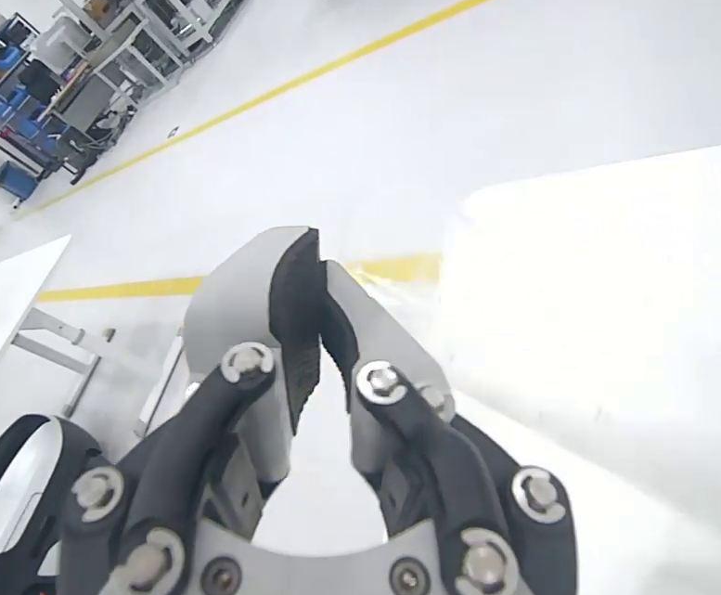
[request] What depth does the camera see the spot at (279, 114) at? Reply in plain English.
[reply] Approximately 2468 mm.
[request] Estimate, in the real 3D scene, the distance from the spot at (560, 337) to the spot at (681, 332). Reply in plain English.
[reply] The distance is about 96 mm.
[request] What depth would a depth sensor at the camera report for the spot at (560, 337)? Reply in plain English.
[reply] About 441 mm from the camera.
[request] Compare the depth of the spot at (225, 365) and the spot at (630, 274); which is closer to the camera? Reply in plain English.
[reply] The spot at (225, 365) is the nearer one.
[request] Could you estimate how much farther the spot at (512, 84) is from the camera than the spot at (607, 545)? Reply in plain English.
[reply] The gap is 1229 mm.
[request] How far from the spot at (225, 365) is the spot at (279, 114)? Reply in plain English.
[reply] Around 2641 mm, point to point.
